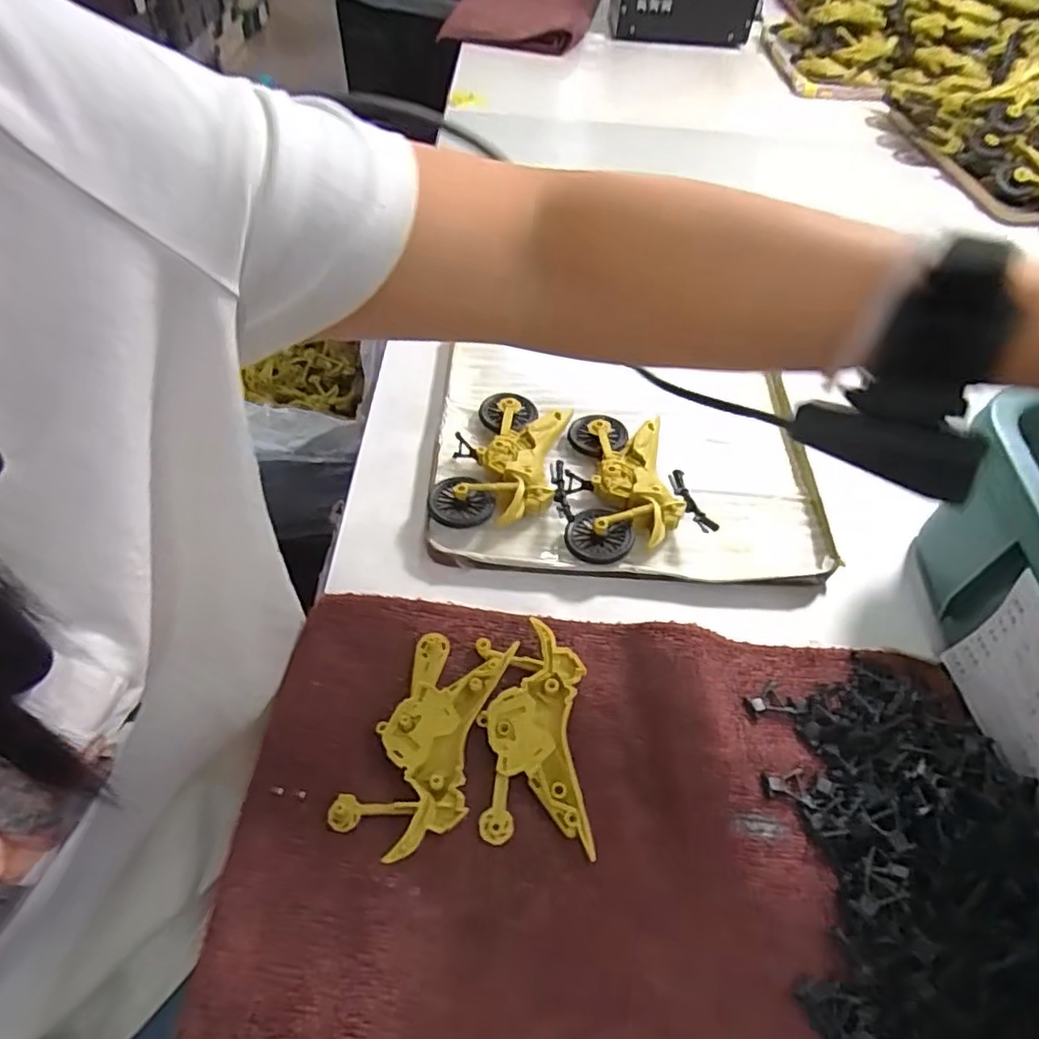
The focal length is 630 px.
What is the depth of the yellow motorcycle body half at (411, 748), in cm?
29.1
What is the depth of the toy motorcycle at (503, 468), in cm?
38.7
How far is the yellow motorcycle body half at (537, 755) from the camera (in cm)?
29.4
